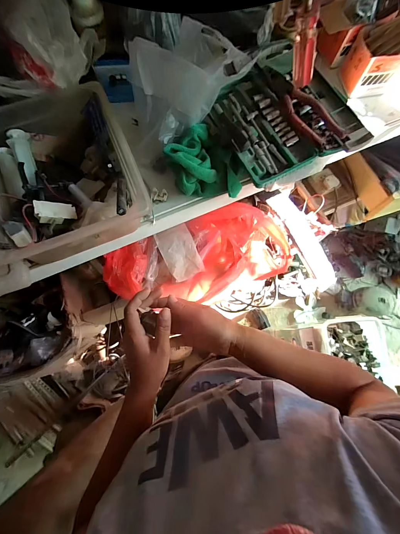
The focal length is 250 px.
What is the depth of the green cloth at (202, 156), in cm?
48.6
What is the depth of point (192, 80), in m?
0.367
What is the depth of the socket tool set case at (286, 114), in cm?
45.6
